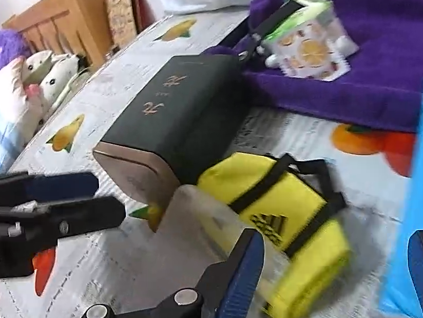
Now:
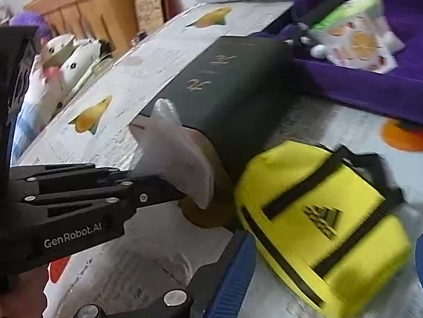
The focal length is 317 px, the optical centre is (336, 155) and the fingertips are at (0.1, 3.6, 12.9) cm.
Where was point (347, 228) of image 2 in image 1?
[291, 233]
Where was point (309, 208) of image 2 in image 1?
[256, 217]
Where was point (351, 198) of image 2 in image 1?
[296, 204]
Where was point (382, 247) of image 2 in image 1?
[323, 251]
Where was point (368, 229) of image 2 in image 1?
[311, 233]
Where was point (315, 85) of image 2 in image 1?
[266, 96]
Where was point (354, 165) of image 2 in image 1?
[300, 172]
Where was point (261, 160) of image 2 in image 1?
[210, 173]
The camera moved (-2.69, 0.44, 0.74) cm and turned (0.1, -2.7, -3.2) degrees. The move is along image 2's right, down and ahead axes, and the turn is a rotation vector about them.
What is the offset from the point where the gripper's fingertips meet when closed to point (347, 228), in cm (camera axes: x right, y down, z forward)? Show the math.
Same point in image 1: (291, 233)
Lens distortion: small
Without the rotation = (291, 233) rotated by (-0.1, 2.7, 3.2) degrees = (302, 231)
Shift in x = 302 - 347 = -45 px
Pixels from centre = 302 - 336 = -34 px
Depth = (focal length × move right - pixels from centre × move ahead) / shift = (317 × (-2.69) - (-34) × 0.74) / (-45) = (-852.73 - (-25.16)) / (-45) = -827.57 / (-45) = 18.4 cm
Right of the camera = (x - centre x) × depth / focal length = (347 - 336) × 18.4 / 317 = 0.6 cm
Down from the camera = (y - centre y) × depth / focal length = (228 - 155) × 18.4 / 317 = 4.2 cm
Offset = (right, down, depth) - fingertips = (0.6, 4.2, 18.4) - (0.1, 3.6, 12.9) = (0.5, 0.6, 5.5) cm
If I closed now, would that point be between the fingertips? no
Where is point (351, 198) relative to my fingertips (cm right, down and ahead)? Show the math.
Same point in image 1: (296, 204)
Lens distortion: small
Without the rotation = (296, 204) rotated by (-0.1, 2.7, 3.2) degrees = (308, 202)
Shift in x = 308 - 351 = -43 px
Pixels from centre = 308 - 336 = -28 px
Depth = (focal length × move right - pixels from centre × move ahead) / shift = (317 × (-2.69) - (-28) × 0.74) / (-43) = (-852.73 - (-20.72)) / (-43) = -832.01 / (-43) = 19.3 cm
Right of the camera = (x - centre x) × depth / focal length = (351 - 336) × 19.3 / 317 = 0.9 cm
Down from the camera = (y - centre y) × depth / focal length = (198 - 155) × 19.3 / 317 = 2.6 cm
Offset = (right, down, depth) - fingertips = (0.9, 2.6, 19.3) - (0.1, 3.6, 12.9) = (0.8, -1.0, 6.4) cm
If I closed now, would that point be between the fingertips? no
